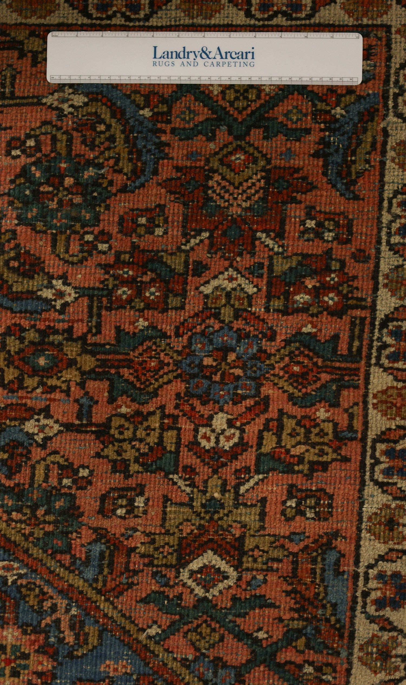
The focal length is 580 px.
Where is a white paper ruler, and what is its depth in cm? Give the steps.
Pixel: (203, 58)
Endpoints: (49, 55), (359, 58)
Size in pixels = √((359 - 49)² + (58 - 55)²) = 310 px
Physical size ≈ 30.7 cm
Depth = focal length × physical size / size in pixels = 580 × 30.7 / 310 = 57.4 cm
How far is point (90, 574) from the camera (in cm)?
57.1
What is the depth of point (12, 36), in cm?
58.2
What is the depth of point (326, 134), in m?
0.576
